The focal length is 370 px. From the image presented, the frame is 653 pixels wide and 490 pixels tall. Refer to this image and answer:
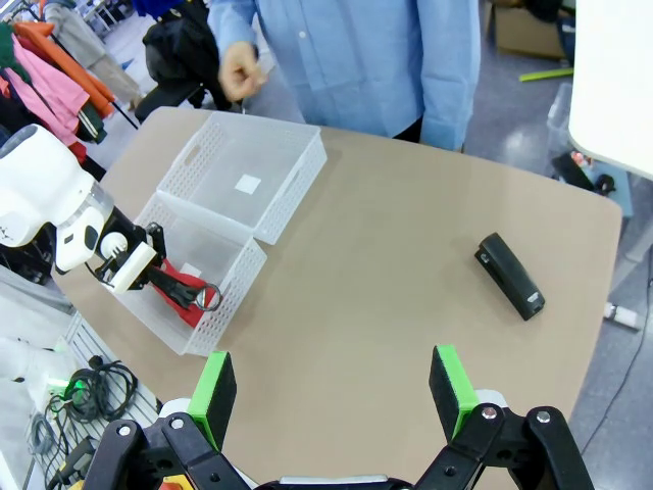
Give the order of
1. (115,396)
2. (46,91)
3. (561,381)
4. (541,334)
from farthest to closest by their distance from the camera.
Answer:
1. (46,91)
2. (115,396)
3. (541,334)
4. (561,381)

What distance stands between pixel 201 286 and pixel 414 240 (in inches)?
12.93

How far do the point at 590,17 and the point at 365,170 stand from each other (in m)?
0.760

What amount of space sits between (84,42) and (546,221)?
3048 millimetres

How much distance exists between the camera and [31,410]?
796mm

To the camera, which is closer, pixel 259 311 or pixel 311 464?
pixel 311 464

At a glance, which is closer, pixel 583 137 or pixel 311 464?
pixel 311 464

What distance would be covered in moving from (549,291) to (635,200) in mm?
1244

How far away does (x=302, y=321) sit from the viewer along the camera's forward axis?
0.542 m

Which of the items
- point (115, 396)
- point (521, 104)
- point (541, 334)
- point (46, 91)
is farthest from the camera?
point (521, 104)

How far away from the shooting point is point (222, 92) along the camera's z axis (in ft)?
7.099

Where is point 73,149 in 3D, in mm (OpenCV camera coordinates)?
(-1318, -531, 1564)

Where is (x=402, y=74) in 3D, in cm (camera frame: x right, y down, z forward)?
(13.2, -31.0, 58.9)

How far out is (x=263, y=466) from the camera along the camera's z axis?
46.1 cm

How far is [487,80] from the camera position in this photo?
5.884 feet

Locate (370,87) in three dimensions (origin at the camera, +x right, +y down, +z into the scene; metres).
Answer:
(0.078, -0.291, 0.612)

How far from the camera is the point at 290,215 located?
2.055 ft

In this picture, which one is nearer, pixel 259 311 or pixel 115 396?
pixel 259 311

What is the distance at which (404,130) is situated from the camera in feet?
2.399

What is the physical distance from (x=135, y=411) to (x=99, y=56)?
2761 mm

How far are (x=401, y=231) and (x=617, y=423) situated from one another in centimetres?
117.6

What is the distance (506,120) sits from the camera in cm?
163.7

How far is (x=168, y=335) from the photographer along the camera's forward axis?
1.804 feet
